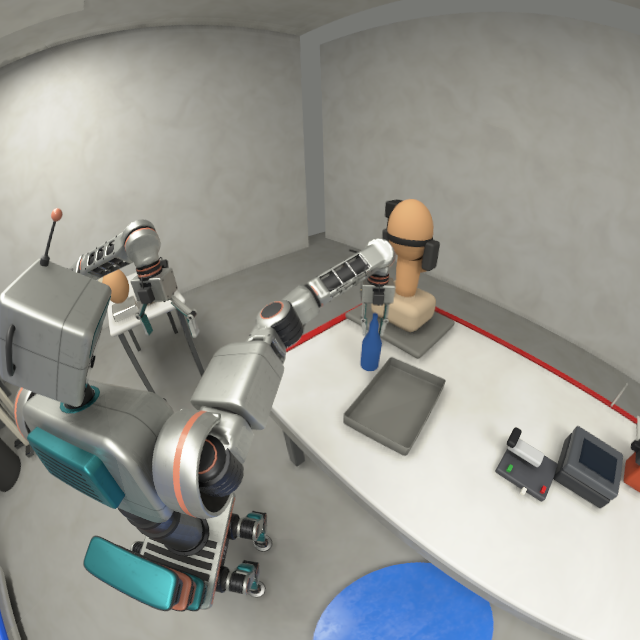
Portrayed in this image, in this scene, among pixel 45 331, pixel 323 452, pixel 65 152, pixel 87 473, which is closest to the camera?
pixel 45 331

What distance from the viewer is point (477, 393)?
93.9cm

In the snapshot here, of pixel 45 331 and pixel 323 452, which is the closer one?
pixel 45 331

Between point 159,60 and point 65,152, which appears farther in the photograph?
point 159,60

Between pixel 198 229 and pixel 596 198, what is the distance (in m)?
4.34

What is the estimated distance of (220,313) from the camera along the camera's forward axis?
286.2 cm

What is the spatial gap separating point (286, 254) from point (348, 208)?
1.19 metres

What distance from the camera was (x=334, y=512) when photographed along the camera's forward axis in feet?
4.07

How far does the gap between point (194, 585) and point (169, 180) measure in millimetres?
3393

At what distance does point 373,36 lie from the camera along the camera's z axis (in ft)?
7.36

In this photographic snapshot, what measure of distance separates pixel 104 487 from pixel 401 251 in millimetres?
1153

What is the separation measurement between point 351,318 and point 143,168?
2793 millimetres

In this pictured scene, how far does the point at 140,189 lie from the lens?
93.92 inches

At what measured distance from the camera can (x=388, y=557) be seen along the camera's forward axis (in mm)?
1005

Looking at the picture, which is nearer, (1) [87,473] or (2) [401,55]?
(1) [87,473]

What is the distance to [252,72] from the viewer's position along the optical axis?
8.058ft

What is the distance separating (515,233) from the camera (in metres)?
2.35

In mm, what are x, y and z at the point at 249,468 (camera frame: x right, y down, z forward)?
(-418, 881, 1466)

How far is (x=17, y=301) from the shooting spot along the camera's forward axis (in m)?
0.22

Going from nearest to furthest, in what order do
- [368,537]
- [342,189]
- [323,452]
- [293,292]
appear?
[293,292] < [323,452] < [368,537] < [342,189]

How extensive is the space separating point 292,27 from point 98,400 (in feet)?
14.10

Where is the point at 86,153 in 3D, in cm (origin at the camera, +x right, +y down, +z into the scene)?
(-237.1, -169.1, 177.4)

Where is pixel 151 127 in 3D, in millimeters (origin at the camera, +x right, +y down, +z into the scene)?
(-1807, -2064, 2118)
